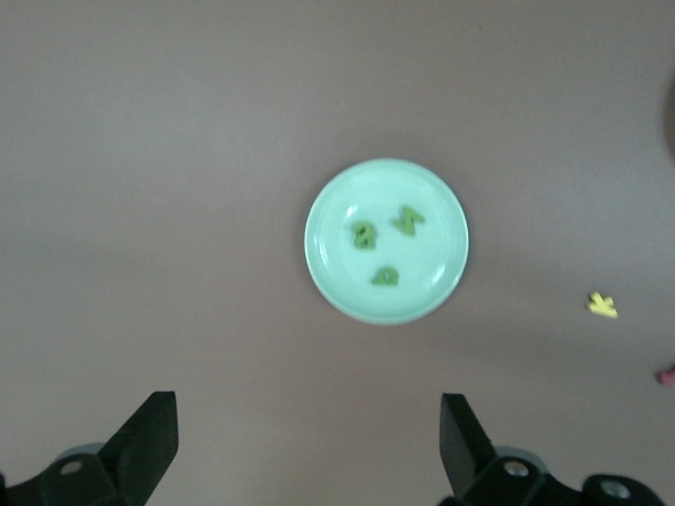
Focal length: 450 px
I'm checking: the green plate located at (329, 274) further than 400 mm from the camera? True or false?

true

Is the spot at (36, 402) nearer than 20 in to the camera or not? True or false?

false

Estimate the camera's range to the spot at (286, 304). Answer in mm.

593 mm

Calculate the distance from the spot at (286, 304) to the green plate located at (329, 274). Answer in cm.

7.4 cm

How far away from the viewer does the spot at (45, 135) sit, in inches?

23.0 in

